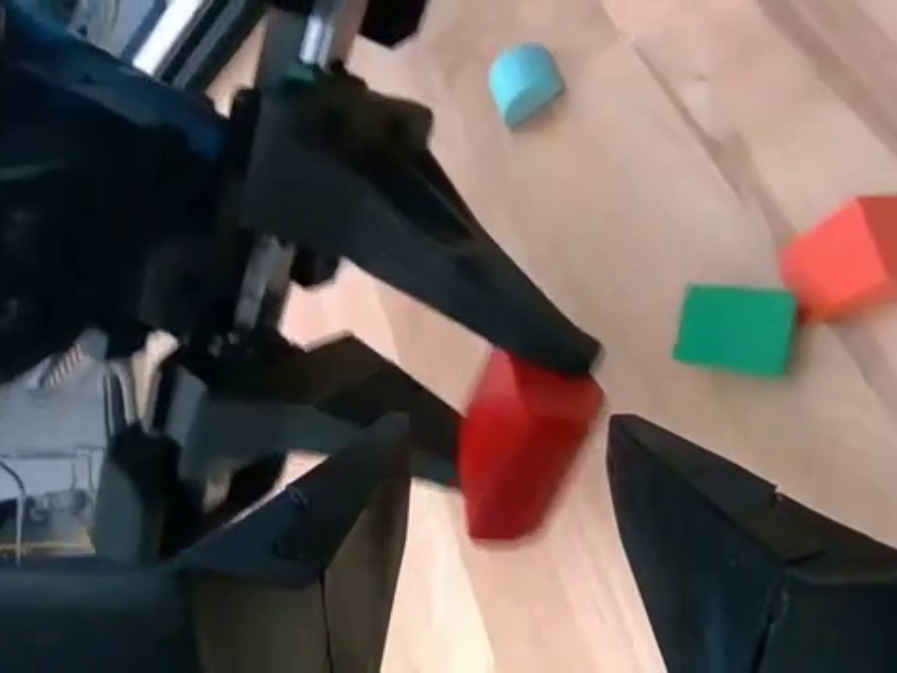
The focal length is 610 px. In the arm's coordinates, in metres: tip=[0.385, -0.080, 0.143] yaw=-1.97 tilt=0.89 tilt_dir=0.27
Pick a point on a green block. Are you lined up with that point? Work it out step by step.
Green block: at (739, 318)
Where the gripper would land if lowered vertically: (519, 450)
Error right in the picture ≈ 0.015 m
Error up in the picture ≈ 0.057 m
Picture right, in the arm's axes = (cos(yaw), sin(yaw)) = (cos(-1.97), sin(-1.97)) = (-0.389, -0.921)
Picture up, in the arm's axes = (-sin(yaw), cos(yaw)) = (0.921, -0.389)
Move = error right × picture right + error up × picture up = 0.015 × (-0.389, -0.921) + 0.057 × (0.921, -0.389) = (0.047, -0.036) m
New position = tip + move = (0.385, -0.080) + (0.047, -0.036) = (0.432, -0.116) m
Length of the move = √(0.047² + (-0.036)²) = 0.059 m
Lined up (within 0.02 m)? 0.059 ≥ 0.02, so no
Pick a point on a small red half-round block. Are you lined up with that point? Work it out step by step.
Small red half-round block: at (535, 408)
Where the gripper would land if lowered vertically: (519, 450)
Error right in the picture ≈ 0.004 m
Error up in the picture ≈ 0.007 m
Picture right, in the arm's axes = (cos(yaw), sin(yaw)) = (cos(-1.97), sin(-1.97)) = (-0.389, -0.921)
Picture up, in the arm's axes = (-sin(yaw), cos(yaw)) = (0.921, -0.389)
Move = error right × picture right + error up × picture up = 0.004 × (-0.389, -0.921) + 0.007 × (0.921, -0.389) = (0.005, -0.006) m
New position = tip + move = (0.385, -0.080) + (0.005, -0.006) = (0.390, -0.086) m
Length of the move = √(0.005² + (-0.006)²) = 0.008 m
Lined up (within 0.02 m)? 0.008 < 0.02, so yes
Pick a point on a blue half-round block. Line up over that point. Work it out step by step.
Blue half-round block: at (526, 81)
Where the gripper would land if lowered vertically: (519, 450)
Error right in the picture ≈ -0.066 m
Error up in the picture ≈ 0.200 m
Picture right, in the arm's axes = (cos(yaw), sin(yaw)) = (cos(-1.97), sin(-1.97)) = (-0.389, -0.921)
Picture up, in the arm's axes = (-sin(yaw), cos(yaw)) = (0.921, -0.389)
Move = error right × picture right + error up × picture up = -0.066 × (-0.389, -0.921) + 0.200 × (0.921, -0.389) = (0.210, -0.017) m
New position = tip + move = (0.385, -0.080) + (0.210, -0.017) = (0.595, -0.097) m
Length of the move = √(0.210² + (-0.017)²) = 0.211 m
Lined up to begin with (within 0.02 m)? 0.211 ≥ 0.02, so no
